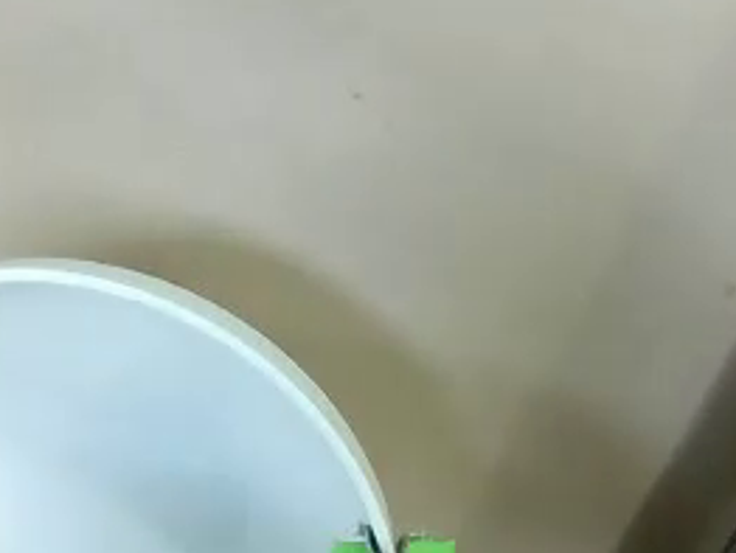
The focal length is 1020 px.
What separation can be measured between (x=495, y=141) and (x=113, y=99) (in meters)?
0.072

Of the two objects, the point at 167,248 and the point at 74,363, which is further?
the point at 167,248

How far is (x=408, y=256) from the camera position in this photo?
0.620 feet

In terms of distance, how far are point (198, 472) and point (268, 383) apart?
0.88 inches

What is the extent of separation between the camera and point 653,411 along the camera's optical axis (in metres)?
0.189

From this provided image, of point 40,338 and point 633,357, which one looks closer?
point 40,338

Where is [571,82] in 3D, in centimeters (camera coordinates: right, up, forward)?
(3.7, 3.6, 18.2)

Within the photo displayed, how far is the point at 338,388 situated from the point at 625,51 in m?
0.083

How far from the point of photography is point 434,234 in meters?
0.188

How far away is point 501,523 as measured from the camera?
0.637ft

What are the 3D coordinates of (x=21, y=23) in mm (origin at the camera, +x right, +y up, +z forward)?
(-68, 50, 188)

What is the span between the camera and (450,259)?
0.188 m

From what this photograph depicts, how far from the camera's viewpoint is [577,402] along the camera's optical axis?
190mm

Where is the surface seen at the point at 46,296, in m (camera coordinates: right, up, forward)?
(-0.050, -0.003, 0.153)

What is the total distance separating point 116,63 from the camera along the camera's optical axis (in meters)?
0.188

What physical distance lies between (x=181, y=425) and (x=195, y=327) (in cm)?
1.9

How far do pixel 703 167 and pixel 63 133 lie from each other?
122mm

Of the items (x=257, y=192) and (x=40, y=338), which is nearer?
(x=40, y=338)

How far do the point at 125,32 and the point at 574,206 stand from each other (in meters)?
0.091

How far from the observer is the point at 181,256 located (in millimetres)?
192

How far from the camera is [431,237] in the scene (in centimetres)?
18.8
